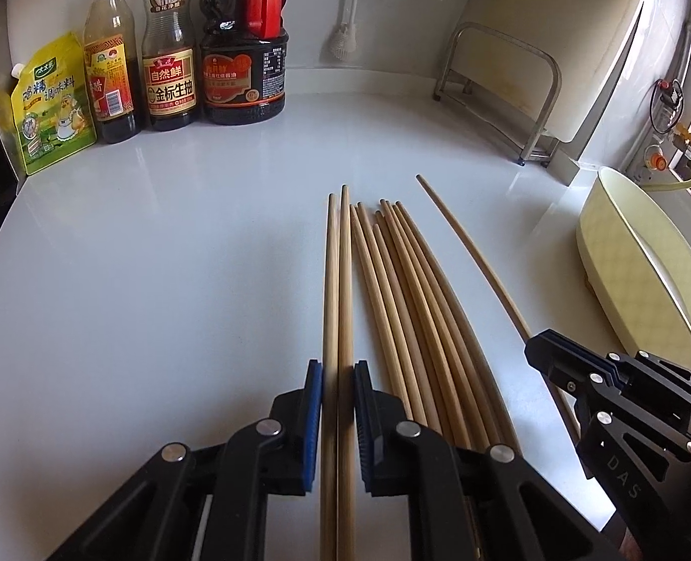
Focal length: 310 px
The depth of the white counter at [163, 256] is 182 mm.
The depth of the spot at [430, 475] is 59 mm.
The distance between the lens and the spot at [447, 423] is 139 mm.
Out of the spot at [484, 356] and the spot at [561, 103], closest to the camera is the spot at [484, 356].
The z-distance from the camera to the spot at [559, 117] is 280 mm.
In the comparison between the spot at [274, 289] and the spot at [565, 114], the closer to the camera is the spot at [274, 289].
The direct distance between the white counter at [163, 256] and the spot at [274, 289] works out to 84 mm.
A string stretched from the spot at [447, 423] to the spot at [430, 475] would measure 90 mm.
